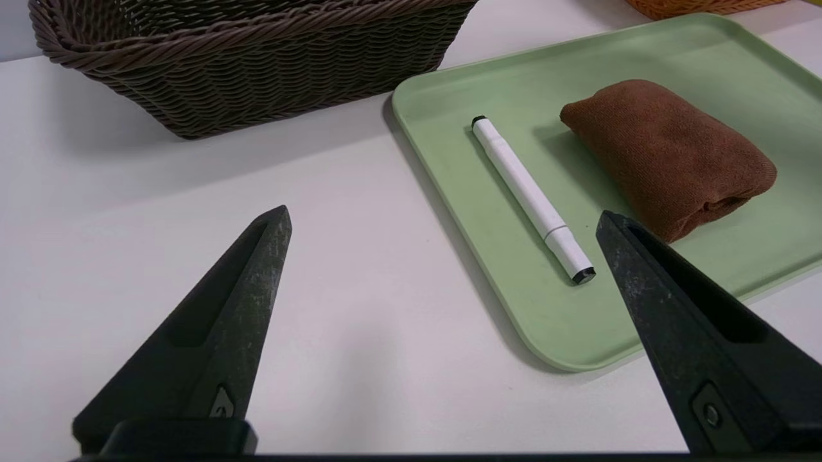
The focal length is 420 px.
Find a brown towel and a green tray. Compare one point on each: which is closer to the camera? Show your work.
Brown towel: at (686, 167), depth ~ 25.8 cm
Green tray: at (695, 52), depth ~ 40.7 cm
Compare the depths: 25.8 < 40.7
Closer: brown towel
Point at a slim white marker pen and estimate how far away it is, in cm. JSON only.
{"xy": [549, 223], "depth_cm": 27.1}
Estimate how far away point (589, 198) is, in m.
0.302
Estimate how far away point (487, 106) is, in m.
0.354
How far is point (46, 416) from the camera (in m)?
0.214
